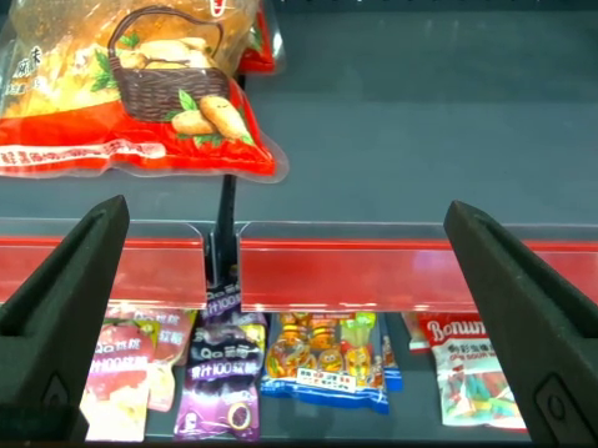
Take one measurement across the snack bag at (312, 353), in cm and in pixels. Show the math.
Real size: about 16.3 cm
Edge pixels: (270, 347), (382, 364)
Size in the image = sqrt((382 - 270)^2 + (364 - 347)^2) = 113 px
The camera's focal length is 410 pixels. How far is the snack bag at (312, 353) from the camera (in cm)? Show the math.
Distance from the camera = focal length * real size / size in the image = 410 * 16.3 / 113 = 59.1 cm
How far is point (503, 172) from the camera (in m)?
0.249
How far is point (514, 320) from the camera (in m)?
0.092
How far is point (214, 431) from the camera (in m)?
0.560
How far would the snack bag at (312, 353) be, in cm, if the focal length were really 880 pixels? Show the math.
Distance from the camera = focal length * real size / size in the image = 880 * 16.3 / 113 = 126.9 cm
